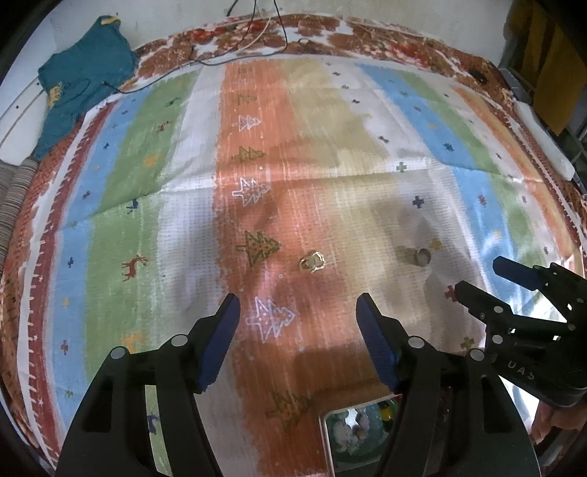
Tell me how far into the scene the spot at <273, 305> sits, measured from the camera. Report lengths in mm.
roughly 187 mm

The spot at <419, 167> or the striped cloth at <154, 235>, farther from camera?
the spot at <419, 167>

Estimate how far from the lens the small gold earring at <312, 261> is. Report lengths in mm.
roughly 209 mm

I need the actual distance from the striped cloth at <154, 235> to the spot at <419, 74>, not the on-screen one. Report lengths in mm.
roughly 751 mm

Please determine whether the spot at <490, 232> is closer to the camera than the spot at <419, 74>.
yes

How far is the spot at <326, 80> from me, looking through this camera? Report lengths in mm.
roughly 359 mm

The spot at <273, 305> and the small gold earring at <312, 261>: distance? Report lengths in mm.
roughly 54 mm

